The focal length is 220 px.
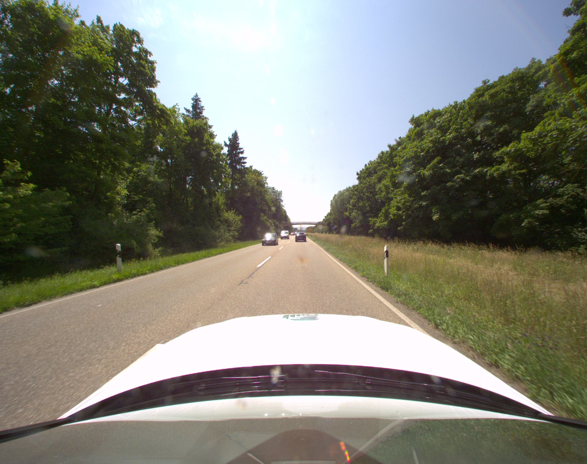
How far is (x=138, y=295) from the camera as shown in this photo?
17.7ft

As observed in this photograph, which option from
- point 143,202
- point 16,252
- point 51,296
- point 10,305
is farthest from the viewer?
point 143,202

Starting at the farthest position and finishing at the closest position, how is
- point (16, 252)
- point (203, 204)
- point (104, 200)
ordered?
point (203, 204)
point (104, 200)
point (16, 252)

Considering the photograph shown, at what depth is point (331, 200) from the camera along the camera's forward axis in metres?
65.3

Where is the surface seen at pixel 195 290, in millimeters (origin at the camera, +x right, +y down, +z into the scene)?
(-2753, 1581, 5910)

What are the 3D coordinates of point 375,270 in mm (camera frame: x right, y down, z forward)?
(2836, 1431, 7966)

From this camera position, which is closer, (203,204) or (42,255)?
(42,255)

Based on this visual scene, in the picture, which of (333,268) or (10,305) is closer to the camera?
(10,305)

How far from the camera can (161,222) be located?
61.1 feet

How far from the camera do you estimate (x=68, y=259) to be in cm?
1019

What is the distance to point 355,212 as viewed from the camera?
4631 centimetres

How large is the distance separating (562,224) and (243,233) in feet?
118

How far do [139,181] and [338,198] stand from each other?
52052mm

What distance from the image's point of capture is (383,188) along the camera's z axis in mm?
33580

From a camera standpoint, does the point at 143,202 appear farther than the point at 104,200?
Yes

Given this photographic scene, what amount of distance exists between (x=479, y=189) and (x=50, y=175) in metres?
30.9

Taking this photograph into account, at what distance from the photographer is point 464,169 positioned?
18010mm

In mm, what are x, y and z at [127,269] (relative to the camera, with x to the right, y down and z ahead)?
(-6164, 1376, 7940)

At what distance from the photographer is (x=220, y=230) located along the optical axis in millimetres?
29871

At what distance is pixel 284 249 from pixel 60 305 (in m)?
15.4

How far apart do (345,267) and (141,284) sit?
729cm

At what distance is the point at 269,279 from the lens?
23.4 ft

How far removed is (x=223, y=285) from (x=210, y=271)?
9.23 feet
